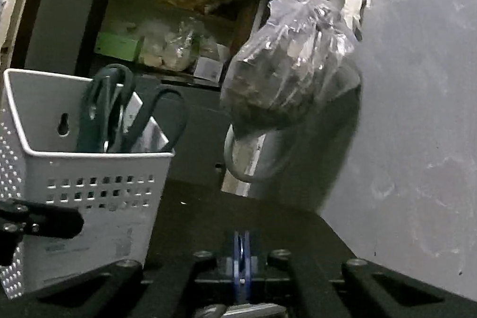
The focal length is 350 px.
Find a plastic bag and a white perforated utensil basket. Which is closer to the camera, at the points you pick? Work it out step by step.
Plastic bag: pixel (296, 65), depth ~ 55.8 cm
White perforated utensil basket: pixel (115, 191), depth ~ 22.5 cm
Compare the depths: 22.5 < 55.8
Closer to the camera: white perforated utensil basket
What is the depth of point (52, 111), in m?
0.240
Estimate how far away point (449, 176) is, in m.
0.370
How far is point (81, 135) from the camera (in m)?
0.237
